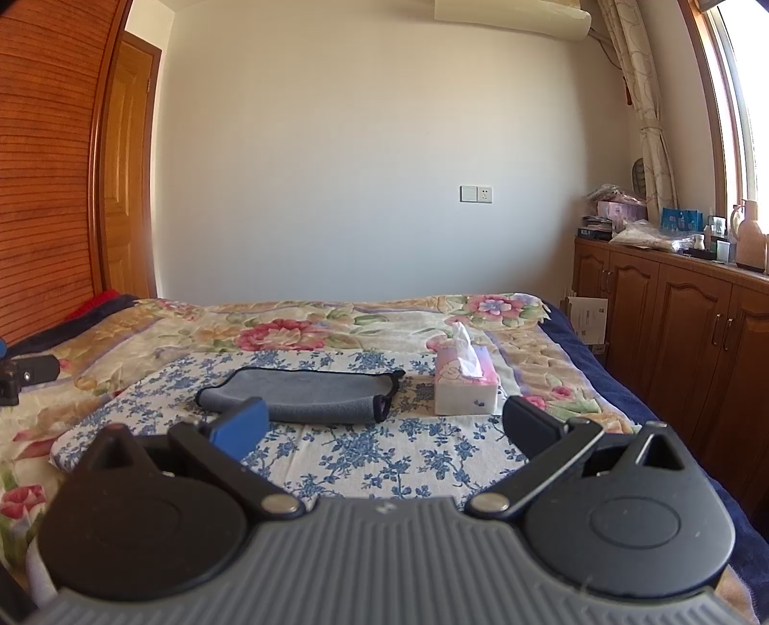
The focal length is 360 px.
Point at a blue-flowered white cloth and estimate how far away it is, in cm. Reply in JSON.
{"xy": [415, 454], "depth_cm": 40.2}
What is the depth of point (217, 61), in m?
1.532
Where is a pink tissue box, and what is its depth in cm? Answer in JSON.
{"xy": [457, 393], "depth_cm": 47.8}
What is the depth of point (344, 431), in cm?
45.2
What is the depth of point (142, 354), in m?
0.733
